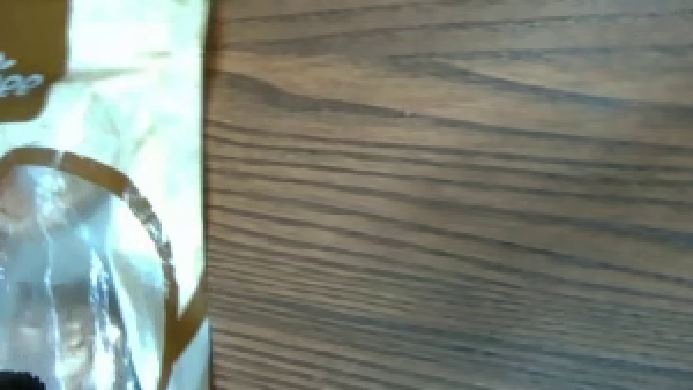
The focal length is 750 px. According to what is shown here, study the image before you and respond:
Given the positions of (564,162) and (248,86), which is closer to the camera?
(564,162)

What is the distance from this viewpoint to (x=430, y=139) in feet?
0.657

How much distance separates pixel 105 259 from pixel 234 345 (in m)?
0.050

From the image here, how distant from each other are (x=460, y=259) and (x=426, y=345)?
0.027 metres

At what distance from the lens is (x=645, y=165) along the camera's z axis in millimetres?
176

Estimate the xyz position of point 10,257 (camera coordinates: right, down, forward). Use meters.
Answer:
(-0.107, 0.019, 0.252)

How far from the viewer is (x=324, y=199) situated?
0.714ft

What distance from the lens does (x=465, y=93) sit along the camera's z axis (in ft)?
0.636

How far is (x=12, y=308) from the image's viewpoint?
0.820 feet

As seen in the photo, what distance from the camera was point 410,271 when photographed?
0.685 ft

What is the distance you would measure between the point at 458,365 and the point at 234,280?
74mm

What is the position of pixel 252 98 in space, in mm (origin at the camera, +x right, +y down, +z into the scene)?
(-27, -29, 223)

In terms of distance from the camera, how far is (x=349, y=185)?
0.700ft

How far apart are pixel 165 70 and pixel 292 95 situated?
0.045m

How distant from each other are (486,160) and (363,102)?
0.125 ft

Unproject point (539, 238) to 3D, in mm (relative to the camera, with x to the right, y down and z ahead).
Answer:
(50, 11, 191)

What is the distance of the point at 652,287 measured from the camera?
18.0cm

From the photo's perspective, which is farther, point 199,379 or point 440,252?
point 199,379

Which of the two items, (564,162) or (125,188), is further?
(125,188)

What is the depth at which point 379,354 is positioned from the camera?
21.7cm

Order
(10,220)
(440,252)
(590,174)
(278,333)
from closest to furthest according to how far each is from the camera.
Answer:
(590,174) < (440,252) < (278,333) < (10,220)

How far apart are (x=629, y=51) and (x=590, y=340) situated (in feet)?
0.241

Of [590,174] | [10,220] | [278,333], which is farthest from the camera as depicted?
[10,220]
